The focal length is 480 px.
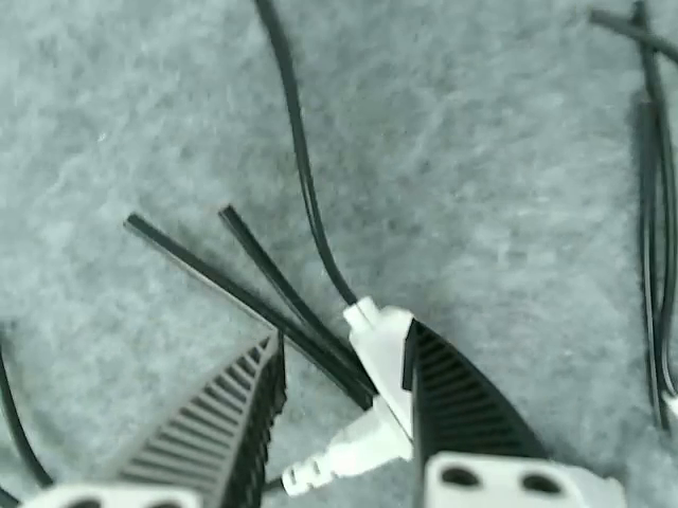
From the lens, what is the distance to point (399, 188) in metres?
0.151

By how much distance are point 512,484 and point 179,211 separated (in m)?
0.120

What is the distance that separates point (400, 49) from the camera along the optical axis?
0.478ft

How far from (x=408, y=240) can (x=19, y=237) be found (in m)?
0.124

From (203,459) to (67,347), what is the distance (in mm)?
101

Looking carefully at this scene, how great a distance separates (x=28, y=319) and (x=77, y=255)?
2.7 cm

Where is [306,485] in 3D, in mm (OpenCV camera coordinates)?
(-10, 78, 161)

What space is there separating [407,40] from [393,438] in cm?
11.8

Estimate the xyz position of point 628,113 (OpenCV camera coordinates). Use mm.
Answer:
(91, -44, 149)

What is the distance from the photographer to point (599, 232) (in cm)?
15.4

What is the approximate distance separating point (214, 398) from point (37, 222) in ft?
0.320

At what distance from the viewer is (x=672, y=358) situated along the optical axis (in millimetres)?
163

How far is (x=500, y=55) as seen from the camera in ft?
0.480

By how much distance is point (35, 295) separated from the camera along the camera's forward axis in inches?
6.08

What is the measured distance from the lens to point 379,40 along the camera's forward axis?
14.5 centimetres

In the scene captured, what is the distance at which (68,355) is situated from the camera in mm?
157

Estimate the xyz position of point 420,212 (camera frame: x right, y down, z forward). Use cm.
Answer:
(2.7, -1.3, 15.2)

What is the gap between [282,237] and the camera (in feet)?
0.502
